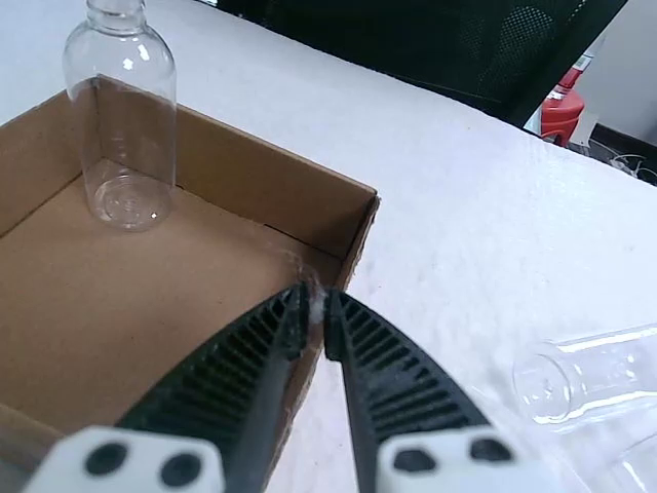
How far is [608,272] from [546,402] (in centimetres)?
14.3

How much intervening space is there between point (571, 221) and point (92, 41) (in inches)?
13.72

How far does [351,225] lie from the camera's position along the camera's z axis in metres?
0.25

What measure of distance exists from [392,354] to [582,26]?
0.48 meters

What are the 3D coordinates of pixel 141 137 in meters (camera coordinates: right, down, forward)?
(-0.086, -0.048, 0.203)

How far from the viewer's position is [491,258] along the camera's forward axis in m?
0.32

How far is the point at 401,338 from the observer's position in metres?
0.12

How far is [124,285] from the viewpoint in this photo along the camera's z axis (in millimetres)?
226

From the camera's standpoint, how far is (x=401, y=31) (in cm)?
53.1

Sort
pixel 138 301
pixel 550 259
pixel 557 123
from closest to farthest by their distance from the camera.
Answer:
pixel 138 301 → pixel 550 259 → pixel 557 123

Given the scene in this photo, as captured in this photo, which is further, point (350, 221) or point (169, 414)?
point (350, 221)

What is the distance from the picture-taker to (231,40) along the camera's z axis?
0.44 meters

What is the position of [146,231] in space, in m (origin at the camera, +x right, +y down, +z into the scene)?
(-0.104, -0.008, 0.251)

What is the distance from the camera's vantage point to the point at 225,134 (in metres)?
0.23

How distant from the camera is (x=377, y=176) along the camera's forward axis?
13.70 inches

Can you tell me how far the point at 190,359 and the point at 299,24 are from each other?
1.824 feet

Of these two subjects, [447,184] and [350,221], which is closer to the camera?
[350,221]

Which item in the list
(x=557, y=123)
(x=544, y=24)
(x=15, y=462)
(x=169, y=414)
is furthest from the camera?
(x=557, y=123)

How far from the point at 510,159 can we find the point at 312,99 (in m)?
0.18

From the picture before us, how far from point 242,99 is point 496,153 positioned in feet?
0.74

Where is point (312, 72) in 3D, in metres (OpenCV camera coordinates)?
(-0.024, -0.164, 0.436)

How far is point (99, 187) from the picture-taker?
0.22 metres

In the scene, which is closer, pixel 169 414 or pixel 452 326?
pixel 169 414
